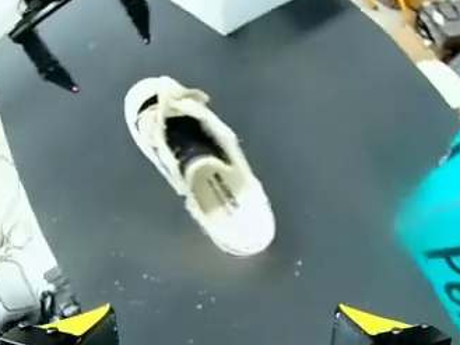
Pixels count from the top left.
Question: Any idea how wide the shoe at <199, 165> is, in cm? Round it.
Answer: 9 centimetres

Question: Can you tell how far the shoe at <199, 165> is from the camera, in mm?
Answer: 293 millimetres

